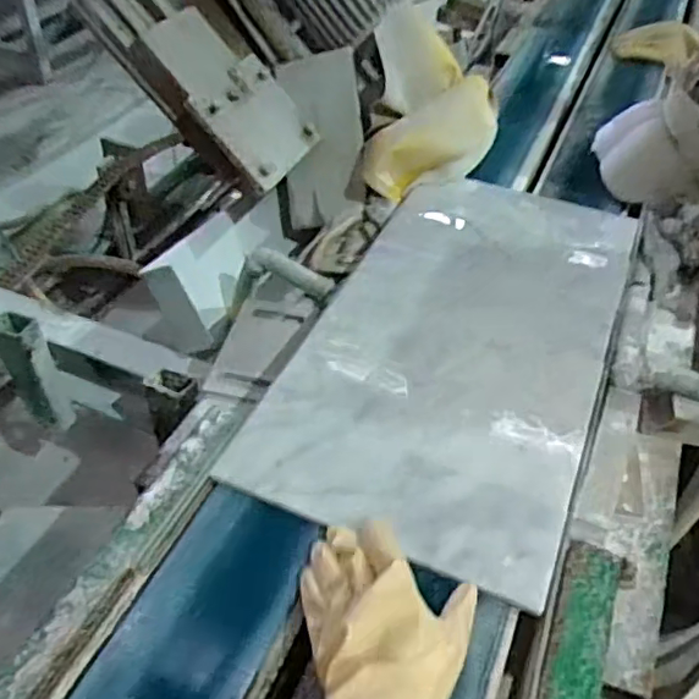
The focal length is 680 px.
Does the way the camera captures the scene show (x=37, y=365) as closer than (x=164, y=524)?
No

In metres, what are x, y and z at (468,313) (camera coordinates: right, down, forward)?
(0.135, -0.041, 0.775)

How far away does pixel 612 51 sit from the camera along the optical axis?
1.292 metres

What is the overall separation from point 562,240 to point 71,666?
698 millimetres

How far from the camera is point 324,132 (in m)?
0.979

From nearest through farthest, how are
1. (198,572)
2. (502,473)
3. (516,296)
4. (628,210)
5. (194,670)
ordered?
(194,670) → (198,572) → (502,473) → (516,296) → (628,210)

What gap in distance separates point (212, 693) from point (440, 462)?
274 mm

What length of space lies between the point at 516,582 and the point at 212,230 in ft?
2.076

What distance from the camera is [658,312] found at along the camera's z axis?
865 millimetres

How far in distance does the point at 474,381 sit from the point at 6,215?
161.2cm

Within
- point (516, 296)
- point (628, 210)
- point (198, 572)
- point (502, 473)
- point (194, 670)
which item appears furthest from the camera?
point (628, 210)

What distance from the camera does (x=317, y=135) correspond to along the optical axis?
0.962 meters

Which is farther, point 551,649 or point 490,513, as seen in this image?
point 490,513

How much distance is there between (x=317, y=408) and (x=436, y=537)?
0.578ft

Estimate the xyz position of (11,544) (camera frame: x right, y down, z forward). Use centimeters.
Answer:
(-46.2, 26.7, 93.5)

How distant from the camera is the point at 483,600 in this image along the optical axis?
530 mm

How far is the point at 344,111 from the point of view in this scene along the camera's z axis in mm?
988

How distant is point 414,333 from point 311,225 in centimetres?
31.9

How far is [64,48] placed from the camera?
2.251 m

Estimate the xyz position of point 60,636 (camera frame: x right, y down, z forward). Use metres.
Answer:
(-0.219, 0.217, 0.518)

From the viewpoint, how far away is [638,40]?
1275mm

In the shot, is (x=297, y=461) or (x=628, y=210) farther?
(x=628, y=210)

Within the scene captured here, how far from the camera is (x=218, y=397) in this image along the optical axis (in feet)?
2.449
